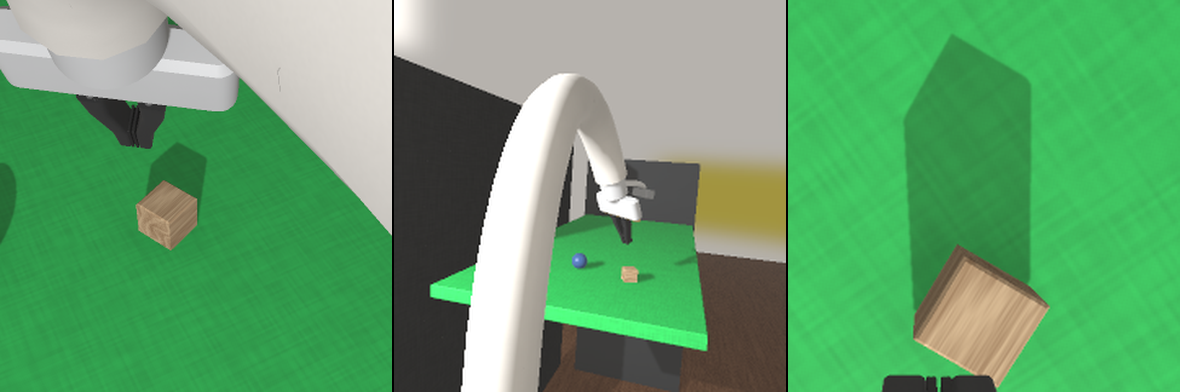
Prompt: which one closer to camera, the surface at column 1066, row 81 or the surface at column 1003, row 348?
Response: The surface at column 1003, row 348.

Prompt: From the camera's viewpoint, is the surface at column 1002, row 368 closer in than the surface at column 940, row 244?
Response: Yes.

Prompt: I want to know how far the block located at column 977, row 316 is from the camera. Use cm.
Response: 17.7cm.

